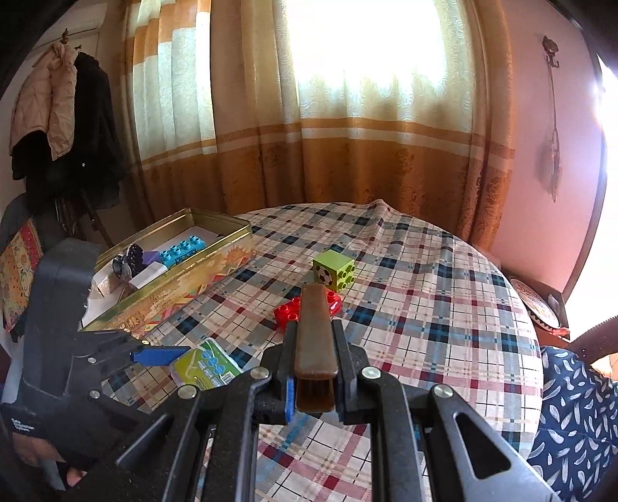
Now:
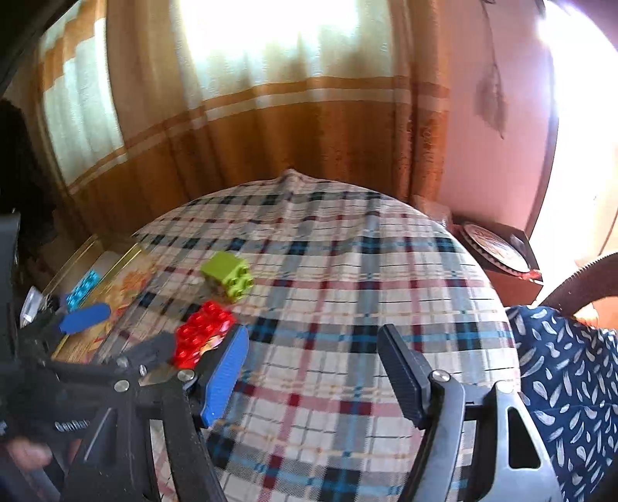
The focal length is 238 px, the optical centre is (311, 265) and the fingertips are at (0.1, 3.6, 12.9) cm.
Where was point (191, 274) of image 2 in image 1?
[293, 264]
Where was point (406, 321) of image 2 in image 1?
[468, 326]
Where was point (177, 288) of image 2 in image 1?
[279, 272]
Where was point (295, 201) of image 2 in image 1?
[384, 227]
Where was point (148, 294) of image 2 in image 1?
[247, 271]
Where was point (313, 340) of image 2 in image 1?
[401, 328]
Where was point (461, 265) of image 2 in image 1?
[508, 297]
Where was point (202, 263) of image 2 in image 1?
[302, 258]
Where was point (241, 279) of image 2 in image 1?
[347, 275]
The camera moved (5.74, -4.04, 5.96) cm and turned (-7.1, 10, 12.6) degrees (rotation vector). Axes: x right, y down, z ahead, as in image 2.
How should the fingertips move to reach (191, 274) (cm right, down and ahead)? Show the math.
Same point in image 1: (293, 264)
Lens distortion: too large to triangulate
Estimated depth ~ 25.8 cm
Right of the camera ~ -14.4 cm
Down from the camera ~ 1.1 cm
Offset = (right, down, depth) - fingertips = (-14.4, 1.1, 25.8) - (0.1, 3.6, 12.9) = (-14.5, -2.5, 12.9) cm
Between the fingers? no
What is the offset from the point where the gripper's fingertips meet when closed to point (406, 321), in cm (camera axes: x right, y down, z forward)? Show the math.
Same point in image 1: (468, 326)
Lens distortion: large, but it has little effect on this depth
Without the rotation = (468, 326) rotated by (7.1, -10, -12.6) degrees = (418, 264)
Shift in y = 264 - 321 = -57 px
Pixels from centre = 264 - 265 = -1 px
Depth = (focal length * move down - pixels from centre * move ahead) / shift = (238 * (-4.04) - (-1) * 5.96) / (-57) = (-961.52 - (-5.96)) / (-57) = -955.56 / (-57) = 16.8 cm
Right of the camera ~ 7.3 cm
Down from the camera ~ 4.3 cm
Offset = (right, down, depth) - fingertips = (7.3, 4.3, 16.8) - (0.1, 3.6, 12.9) = (7.2, 0.7, 3.9) cm
Between the fingers? no
